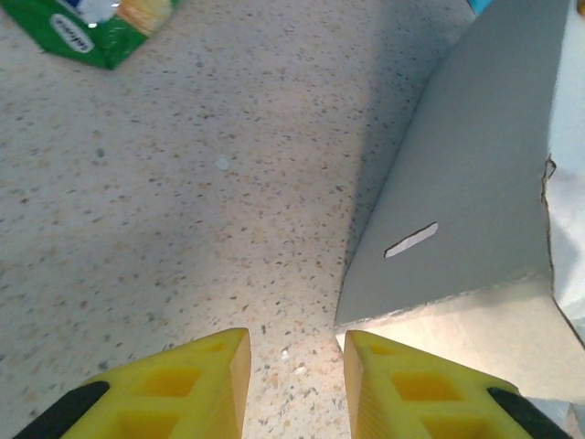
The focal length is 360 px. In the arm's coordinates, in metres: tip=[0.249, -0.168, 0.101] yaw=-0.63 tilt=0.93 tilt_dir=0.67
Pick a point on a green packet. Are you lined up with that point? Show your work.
Green packet: pixel (98, 32)
Going straight down, the gripper lands at: (235, 359)
Offset right in the image ≈ -0.092 m
Offset up in the image ≈ 0.167 m
Image right, in the arm's axes = (cos(yaw), sin(yaw)) = (cos(-0.63), sin(-0.63)) = (0.808, -0.589)
Image up, in the arm's axes = (-sin(yaw), cos(yaw)) = (0.589, 0.808)
Move = offset right × image right + offset up × image up = -0.092 × (0.808, -0.589) + 0.167 × (0.589, 0.808) = (0.024, 0.189) m
New position = tip + move = (0.249, -0.168) + (0.024, 0.189) = (0.273, 0.021) m
Length of the move = √(0.024² + 0.189²) = 0.191 m
Lined up (within 0.02 m)? 0.191 ≥ 0.02, so no
